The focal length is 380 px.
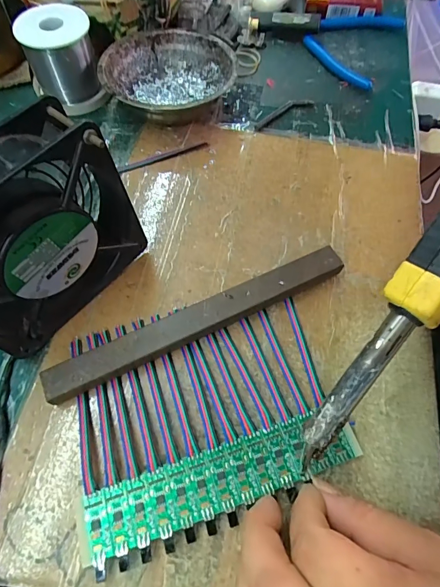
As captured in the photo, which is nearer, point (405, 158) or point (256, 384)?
point (256, 384)

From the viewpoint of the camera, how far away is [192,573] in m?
0.212

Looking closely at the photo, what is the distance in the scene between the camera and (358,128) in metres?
0.368

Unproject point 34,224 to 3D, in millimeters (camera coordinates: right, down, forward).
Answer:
(-99, -37, 198)

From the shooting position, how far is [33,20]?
1.059 ft

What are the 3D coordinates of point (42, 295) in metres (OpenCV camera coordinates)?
(-0.109, 0.000, 0.232)

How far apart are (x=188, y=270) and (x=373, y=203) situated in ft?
0.564

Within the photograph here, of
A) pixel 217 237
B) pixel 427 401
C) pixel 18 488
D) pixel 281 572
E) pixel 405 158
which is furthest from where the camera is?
pixel 405 158

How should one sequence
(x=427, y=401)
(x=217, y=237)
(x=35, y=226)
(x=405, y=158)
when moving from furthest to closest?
1. (x=405, y=158)
2. (x=217, y=237)
3. (x=427, y=401)
4. (x=35, y=226)

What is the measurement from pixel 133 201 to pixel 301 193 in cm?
14.4

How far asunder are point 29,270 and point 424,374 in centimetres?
26.0

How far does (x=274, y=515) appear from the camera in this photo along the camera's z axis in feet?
0.656

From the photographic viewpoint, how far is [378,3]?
0.425m

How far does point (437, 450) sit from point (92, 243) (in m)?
0.249

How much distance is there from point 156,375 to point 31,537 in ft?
0.354

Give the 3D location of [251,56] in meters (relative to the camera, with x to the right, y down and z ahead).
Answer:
(0.036, -0.269, 0.411)

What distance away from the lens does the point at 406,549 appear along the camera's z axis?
0.600ft

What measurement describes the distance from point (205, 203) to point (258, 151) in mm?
79

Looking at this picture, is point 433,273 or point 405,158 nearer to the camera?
point 433,273

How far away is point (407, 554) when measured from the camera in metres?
0.181

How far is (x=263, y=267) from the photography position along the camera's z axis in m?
0.292

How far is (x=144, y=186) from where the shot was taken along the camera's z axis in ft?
1.059
